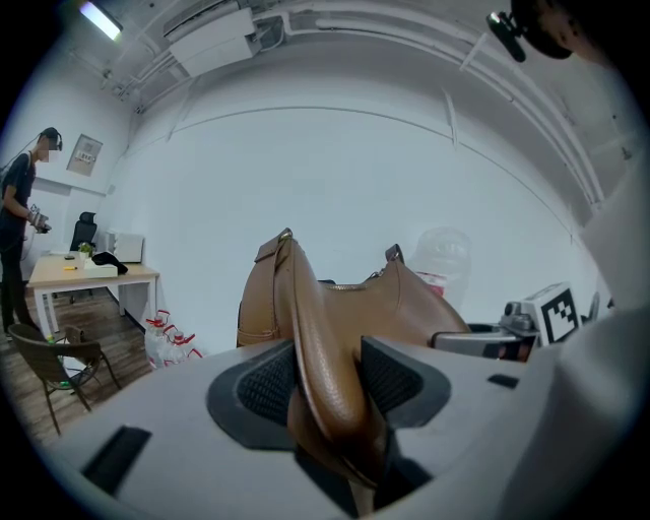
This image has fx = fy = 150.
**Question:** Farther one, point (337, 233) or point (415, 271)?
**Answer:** point (337, 233)

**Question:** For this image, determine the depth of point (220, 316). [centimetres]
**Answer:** roughly 79.8 cm

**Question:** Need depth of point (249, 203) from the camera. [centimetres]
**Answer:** roughly 80.9 cm

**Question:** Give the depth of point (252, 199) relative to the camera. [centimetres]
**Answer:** roughly 80.9 cm

